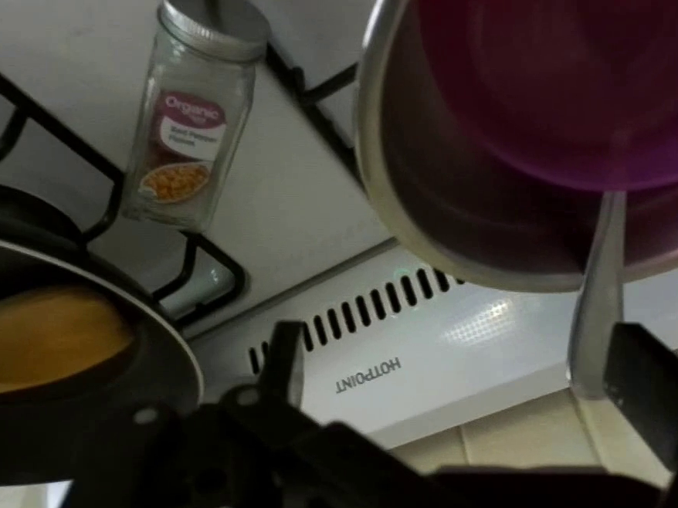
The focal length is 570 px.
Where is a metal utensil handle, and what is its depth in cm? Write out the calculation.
Location: (598, 301)
Opposite edges: (580, 290), (623, 299)
Apparent span = sqrt((623 - 580)^2 + (299 - 290)^2) = 44 px
Physical span: about 1.6 cm
Depth = focal length * physical span / apparent span = 570 * 1.6 / 44 = 20.7 cm
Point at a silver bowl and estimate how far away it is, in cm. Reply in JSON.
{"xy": [435, 181], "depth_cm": 20.4}
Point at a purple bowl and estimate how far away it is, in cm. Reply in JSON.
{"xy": [605, 85], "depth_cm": 19.9}
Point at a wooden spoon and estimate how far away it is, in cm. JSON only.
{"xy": [41, 332], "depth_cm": 32.3}
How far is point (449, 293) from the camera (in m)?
0.337
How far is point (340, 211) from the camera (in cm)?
34.5
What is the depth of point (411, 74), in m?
0.179
